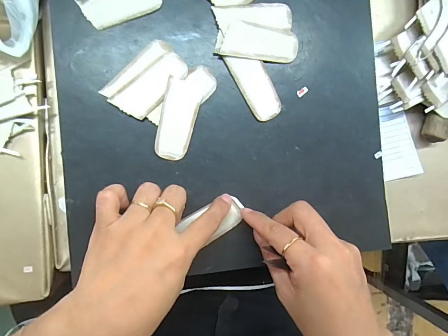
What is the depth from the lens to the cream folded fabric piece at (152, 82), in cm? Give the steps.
Edges: (122, 111), (184, 62)
Actual size parallel to the image plane ≈ 7.2 cm
Size in pixels = √((184 - 122)² + (111 - 62)²) = 79 px
Focal length ≈ 310 px
Depth = focal length × actual size / size in pixels = 310 × 7.2 / 79 = 28.3 cm
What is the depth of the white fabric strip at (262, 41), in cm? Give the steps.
Edges: (220, 32), (298, 42)
Actual size parallel to the image plane ≈ 7.4 cm
Size in pixels = √((298 - 220)² + (42 - 32)²) = 79 px
Depth = focal length × actual size / size in pixels = 310 × 7.4 / 79 = 29.0 cm
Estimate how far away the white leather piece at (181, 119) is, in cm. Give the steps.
Edges: (187, 80), (166, 159)
Actual size parallel to the image plane ≈ 7.4 cm
Size in pixels = √((187 - 166)² + (159 - 80)²) = 82 px
Depth = focal length × actual size / size in pixels = 310 × 7.4 / 82 = 28.0 cm
